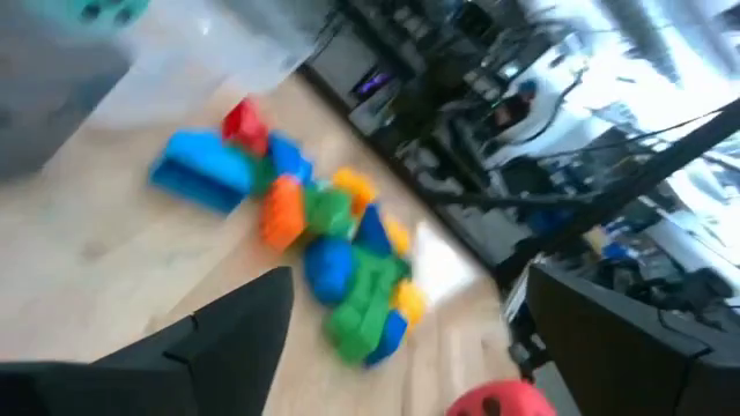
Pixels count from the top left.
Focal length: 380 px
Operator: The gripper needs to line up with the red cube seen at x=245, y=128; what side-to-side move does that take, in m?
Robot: 0.129 metres left
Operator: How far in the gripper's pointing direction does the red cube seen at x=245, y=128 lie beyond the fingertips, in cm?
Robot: 25.3 centimetres
